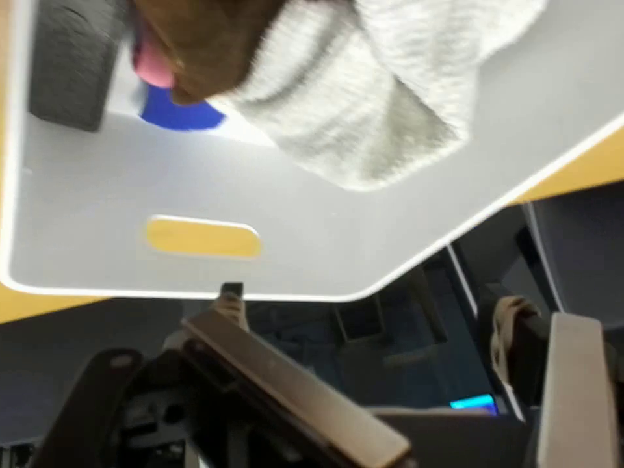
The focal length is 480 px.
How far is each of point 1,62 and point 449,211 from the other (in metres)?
0.354

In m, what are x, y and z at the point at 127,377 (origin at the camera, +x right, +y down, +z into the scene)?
(-0.038, 0.030, 0.095)

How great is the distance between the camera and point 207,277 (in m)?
0.375

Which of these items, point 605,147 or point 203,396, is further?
point 605,147

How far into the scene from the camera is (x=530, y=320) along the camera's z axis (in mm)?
147

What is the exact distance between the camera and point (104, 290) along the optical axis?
0.319m

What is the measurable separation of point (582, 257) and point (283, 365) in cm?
90.4

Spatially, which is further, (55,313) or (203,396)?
(55,313)

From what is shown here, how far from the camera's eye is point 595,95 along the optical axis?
0.301 metres

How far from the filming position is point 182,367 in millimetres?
105

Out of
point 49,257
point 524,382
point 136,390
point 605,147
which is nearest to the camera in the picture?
point 136,390

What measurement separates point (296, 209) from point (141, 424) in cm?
35.5

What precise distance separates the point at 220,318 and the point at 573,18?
312 mm

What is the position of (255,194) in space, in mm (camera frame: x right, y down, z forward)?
(-53, -37, 436)

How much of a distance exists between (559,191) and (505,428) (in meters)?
0.779

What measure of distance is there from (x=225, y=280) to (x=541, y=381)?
279 mm

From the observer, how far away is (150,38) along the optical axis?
26.4cm

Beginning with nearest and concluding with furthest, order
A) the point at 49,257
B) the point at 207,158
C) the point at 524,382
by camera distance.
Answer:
the point at 524,382 < the point at 49,257 < the point at 207,158

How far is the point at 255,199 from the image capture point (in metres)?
0.434

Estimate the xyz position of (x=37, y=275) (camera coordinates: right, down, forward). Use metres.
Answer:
(-0.175, 0.026, 0.291)

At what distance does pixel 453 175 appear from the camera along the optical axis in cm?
37.8

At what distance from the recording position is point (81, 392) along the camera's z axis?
0.089m

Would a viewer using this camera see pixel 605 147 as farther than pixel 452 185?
Yes
